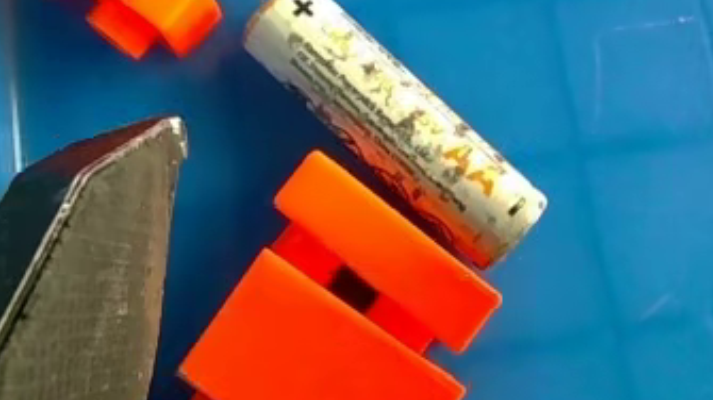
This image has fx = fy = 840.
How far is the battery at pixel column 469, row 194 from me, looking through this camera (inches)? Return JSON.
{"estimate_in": 4.4}
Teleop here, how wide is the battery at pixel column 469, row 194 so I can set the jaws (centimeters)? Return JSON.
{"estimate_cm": 1.3}
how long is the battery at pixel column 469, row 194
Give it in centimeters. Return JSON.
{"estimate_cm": 4.6}
